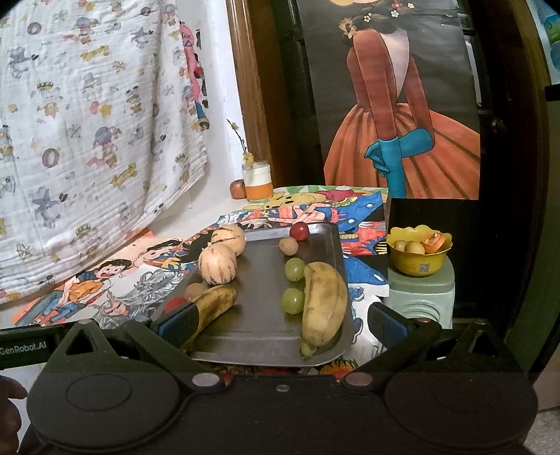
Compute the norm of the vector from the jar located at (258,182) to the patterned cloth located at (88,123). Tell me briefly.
Straight line: 47.3cm.
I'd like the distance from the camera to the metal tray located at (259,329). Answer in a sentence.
The depth is 23.8cm.
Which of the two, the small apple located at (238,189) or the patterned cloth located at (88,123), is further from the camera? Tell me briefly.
The small apple, I'd say.
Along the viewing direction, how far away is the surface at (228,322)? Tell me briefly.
Depth: 25.5cm.
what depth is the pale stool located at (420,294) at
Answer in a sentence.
I'd say 68.3cm.
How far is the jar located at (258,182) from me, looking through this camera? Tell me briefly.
71.5cm from the camera.
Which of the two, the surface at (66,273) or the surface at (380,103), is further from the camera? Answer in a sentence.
My answer is the surface at (380,103).
